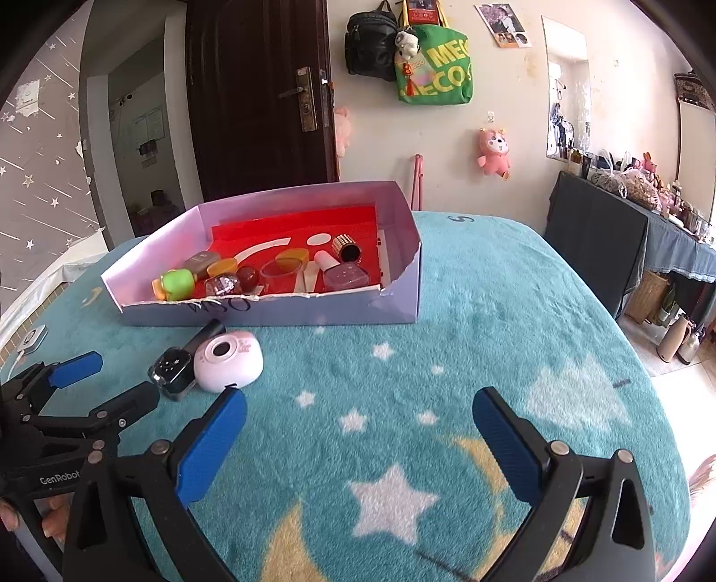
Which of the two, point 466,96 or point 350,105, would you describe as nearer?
point 466,96

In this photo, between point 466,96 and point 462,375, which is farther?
point 466,96

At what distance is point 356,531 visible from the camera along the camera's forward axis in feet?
0.316

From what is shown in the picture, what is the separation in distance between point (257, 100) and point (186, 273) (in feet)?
3.228

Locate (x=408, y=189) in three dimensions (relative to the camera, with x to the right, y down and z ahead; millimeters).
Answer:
(238, -576, 1202)

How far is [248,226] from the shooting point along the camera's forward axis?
36.5 centimetres

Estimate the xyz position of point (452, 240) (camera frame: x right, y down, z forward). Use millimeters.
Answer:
(122, -92, 334)

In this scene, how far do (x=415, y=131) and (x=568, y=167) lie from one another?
833 mm

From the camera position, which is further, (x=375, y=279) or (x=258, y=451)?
(x=375, y=279)

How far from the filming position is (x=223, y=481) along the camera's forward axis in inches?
4.53

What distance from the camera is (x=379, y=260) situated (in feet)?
0.944

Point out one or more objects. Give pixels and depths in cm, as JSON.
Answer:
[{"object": "nail polish bottle", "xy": [175, 370], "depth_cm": 15.6}, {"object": "lilac box", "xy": [287, 311], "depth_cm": 19.9}]

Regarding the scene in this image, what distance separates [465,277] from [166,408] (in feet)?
0.942

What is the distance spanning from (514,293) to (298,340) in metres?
0.202

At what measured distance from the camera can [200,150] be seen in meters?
1.041

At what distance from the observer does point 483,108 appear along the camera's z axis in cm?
89.9

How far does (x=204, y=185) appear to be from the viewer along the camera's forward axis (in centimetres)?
116.6

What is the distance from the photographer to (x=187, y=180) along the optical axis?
47.82 inches
